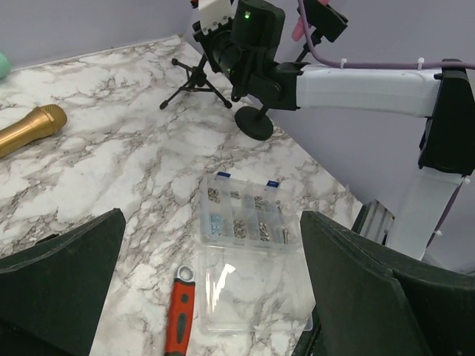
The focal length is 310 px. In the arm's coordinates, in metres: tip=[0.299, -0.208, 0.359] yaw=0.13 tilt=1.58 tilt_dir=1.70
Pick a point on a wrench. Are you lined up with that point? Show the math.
Wrench: at (180, 322)
Where the gripper would land if lowered vertically: (109, 355)
Error right in the image ≈ 0.085 m
Error up in the image ≈ 0.046 m
Image right, in the arm's axes = (cos(yaw), sin(yaw)) = (cos(0.13), sin(0.13)) = (0.992, 0.130)
Image up, in the arm's axes = (-sin(yaw), cos(yaw)) = (-0.130, 0.992)
Move = error right * image right + error up * image up = 0.085 * (0.992, 0.130) + 0.046 * (-0.130, 0.992) = (0.078, 0.057) m
Goal = tip + move = (0.299, -0.208) + (0.078, 0.057) = (0.377, -0.151) m
Length of the move = sqrt(0.078^2 + 0.057^2) = 0.097 m
Lined up (within 0.02 m)? 0.097 >= 0.02, so no
